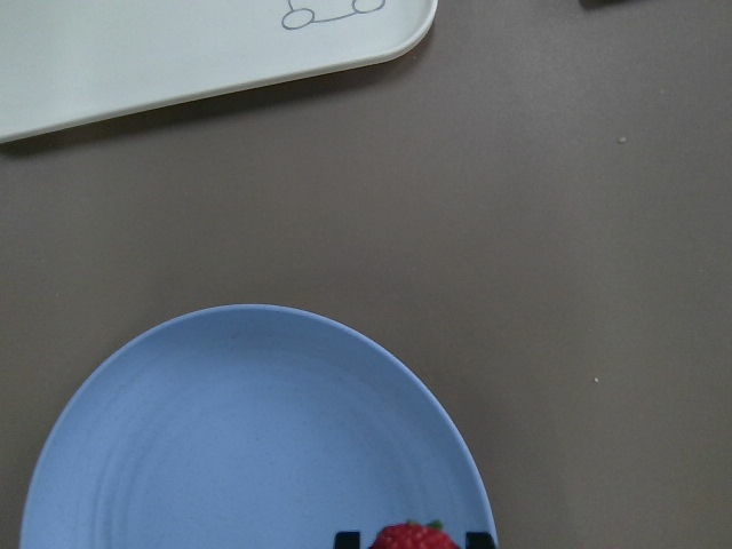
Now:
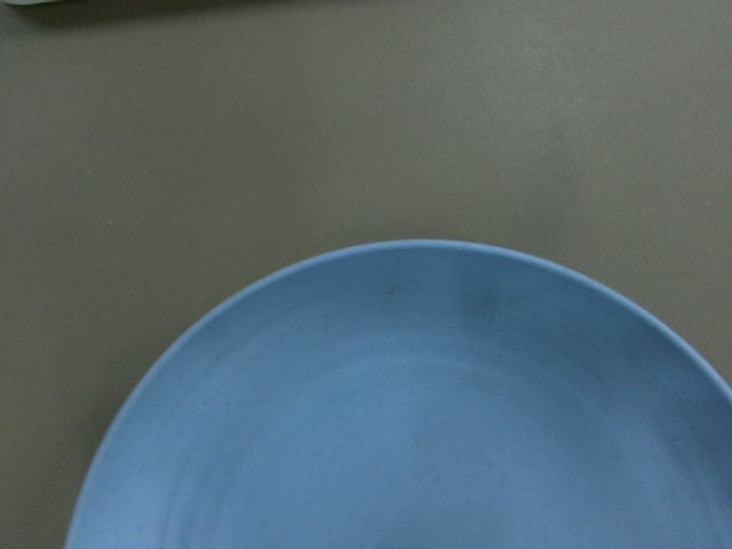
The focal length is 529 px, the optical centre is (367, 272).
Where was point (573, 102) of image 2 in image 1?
[377, 181]
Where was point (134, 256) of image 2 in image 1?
[71, 314]
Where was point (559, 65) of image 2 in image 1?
[368, 154]
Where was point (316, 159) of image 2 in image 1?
[195, 235]
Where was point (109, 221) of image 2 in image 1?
[53, 289]
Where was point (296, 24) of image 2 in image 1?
[180, 133]
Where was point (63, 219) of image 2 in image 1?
[22, 289]
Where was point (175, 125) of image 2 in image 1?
[96, 215]
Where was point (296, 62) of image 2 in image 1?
[180, 162]
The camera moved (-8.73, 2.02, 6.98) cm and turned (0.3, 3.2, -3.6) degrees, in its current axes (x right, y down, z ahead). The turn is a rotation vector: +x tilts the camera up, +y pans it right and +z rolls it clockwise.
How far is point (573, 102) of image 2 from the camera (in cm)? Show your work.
Same point in image 1: (377, 181)
Lens distortion: small
Corrected for the turn = (377, 181) rotated by (-0.3, -3.2, 3.6) degrees = (353, 184)
Shift in x = 353 − 573 = -220 px
Pixels from centre = 353 − 367 = -14 px
Depth = (focal length × move right − pixels from centre × move ahead) / shift = (529 × (-8.73) − (-14) × 6.98) / (-220) = (-4618.17 − (-97.72)) / (-220) = -4520.45 / (-220) = 20.5 cm
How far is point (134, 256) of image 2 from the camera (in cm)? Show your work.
Same point in image 1: (71, 314)
Lens distortion: small
Corrected for the turn = (71, 314) rotated by (-0.3, -3.2, 3.6) degrees = (29, 298)
Shift in x = 29 − 134 = -105 px
Pixels from centre = 29 − 367 = -338 px
Depth = (focal length × move right − pixels from centre × move ahead) / shift = (529 × (-8.73) − (-338) × 6.98) / (-105) = (-4618.17 − (-2359.24)) / (-105) = -2258.93 / (-105) = 21.5 cm
